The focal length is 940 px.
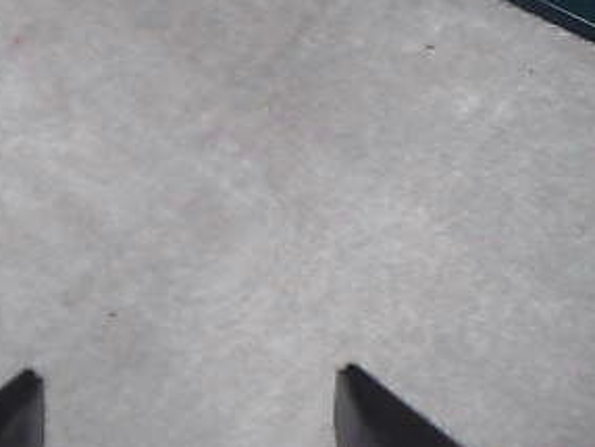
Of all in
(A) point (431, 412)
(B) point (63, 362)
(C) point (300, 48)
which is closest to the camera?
(A) point (431, 412)

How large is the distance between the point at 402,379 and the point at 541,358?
4.1cm

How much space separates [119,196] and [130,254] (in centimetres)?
2.3

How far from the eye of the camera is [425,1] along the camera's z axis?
1.105 ft

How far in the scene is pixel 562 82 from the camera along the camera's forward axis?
318 mm

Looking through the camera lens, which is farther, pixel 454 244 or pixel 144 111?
pixel 144 111

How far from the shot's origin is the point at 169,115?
1.115 feet

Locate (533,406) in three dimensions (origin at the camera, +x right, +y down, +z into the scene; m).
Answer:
(0.068, 0.053, 0.288)

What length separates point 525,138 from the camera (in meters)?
0.315

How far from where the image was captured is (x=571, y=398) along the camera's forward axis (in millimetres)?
287

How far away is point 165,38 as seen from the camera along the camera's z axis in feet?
1.153

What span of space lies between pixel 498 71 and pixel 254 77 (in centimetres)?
8.4

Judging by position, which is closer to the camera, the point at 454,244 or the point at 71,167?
the point at 454,244

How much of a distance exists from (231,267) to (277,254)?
0.016 metres

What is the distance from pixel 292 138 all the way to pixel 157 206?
54mm

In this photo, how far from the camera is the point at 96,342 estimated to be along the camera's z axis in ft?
1.041

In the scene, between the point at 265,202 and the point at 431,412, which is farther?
the point at 265,202

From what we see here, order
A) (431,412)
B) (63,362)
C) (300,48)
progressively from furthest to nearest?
1. (300,48)
2. (63,362)
3. (431,412)

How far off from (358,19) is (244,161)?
6.6 cm

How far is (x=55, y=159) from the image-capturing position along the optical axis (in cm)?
34.3

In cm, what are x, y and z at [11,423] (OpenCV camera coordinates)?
(-3.2, 2.2, 10.3)

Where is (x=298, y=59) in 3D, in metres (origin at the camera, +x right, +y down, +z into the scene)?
(0.000, -0.059, 0.338)

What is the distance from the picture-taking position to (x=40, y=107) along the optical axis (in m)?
0.351
